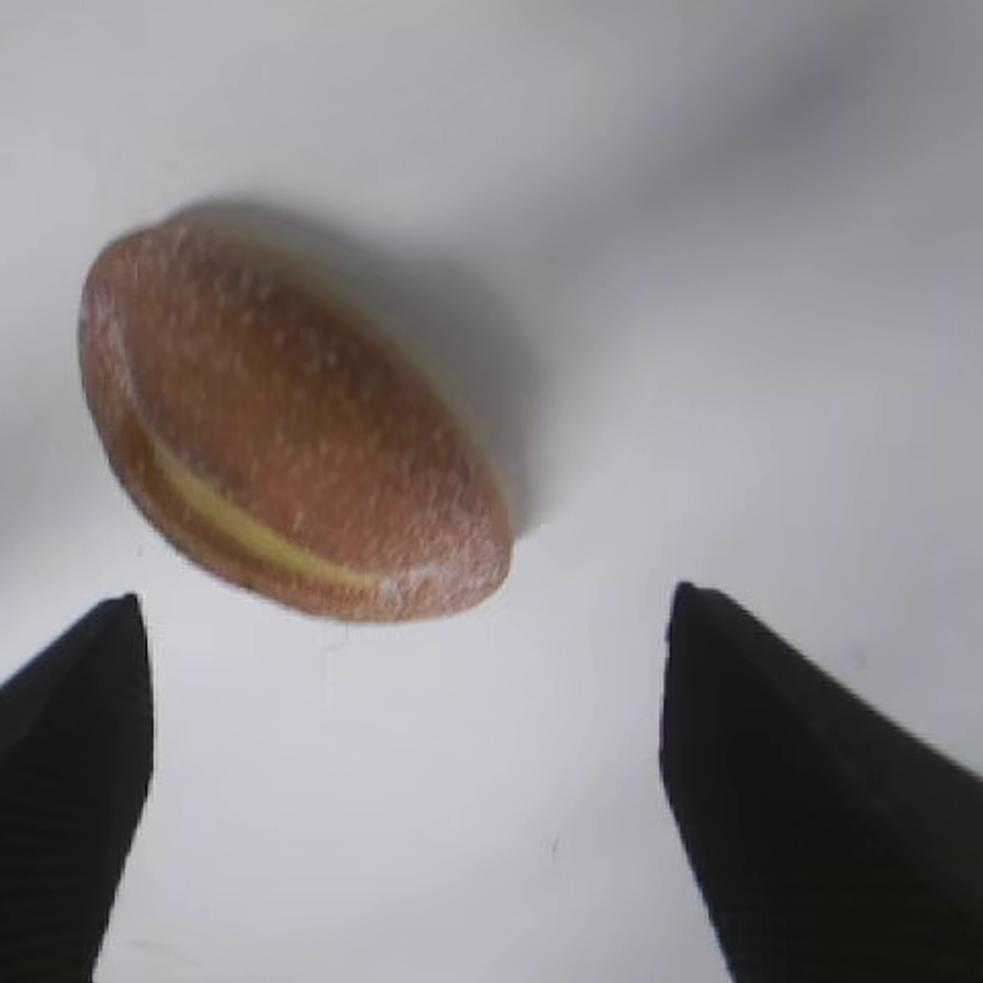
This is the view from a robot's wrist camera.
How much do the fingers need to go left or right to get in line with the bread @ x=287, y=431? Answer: Left by 0.8 inches
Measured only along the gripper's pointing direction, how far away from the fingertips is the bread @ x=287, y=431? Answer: Approximately 2.8 inches
